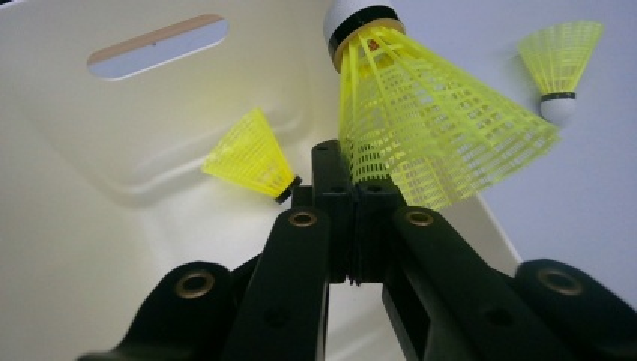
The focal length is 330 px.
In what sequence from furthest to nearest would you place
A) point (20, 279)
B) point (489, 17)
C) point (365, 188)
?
point (489, 17) → point (20, 279) → point (365, 188)

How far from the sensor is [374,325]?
0.244 metres

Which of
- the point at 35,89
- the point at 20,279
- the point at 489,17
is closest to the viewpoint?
the point at 35,89

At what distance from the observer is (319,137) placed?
28.2cm

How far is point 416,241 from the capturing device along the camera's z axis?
2.73 inches

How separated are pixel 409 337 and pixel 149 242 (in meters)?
0.237

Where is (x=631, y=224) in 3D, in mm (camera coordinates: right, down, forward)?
(282, 40, 289)

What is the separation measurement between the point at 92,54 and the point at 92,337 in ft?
0.633

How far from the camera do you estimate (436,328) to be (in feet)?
0.188

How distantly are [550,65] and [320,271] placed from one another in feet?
1.101

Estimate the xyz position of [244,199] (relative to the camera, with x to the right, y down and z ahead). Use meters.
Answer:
(-0.060, 0.016, 0.269)

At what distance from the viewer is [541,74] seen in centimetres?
30.3

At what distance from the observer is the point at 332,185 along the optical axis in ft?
0.293

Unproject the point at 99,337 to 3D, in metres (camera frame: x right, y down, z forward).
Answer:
(-0.156, 0.113, 0.231)

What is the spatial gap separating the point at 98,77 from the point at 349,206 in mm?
188

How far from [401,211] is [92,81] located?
20.3cm

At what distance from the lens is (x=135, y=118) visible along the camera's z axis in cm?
22.9

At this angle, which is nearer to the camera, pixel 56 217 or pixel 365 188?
pixel 365 188

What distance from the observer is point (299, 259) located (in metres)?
0.065

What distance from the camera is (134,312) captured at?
0.781 ft

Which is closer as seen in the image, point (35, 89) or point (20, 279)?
point (35, 89)

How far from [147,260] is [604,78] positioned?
1.550 ft

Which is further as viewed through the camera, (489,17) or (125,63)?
(489,17)
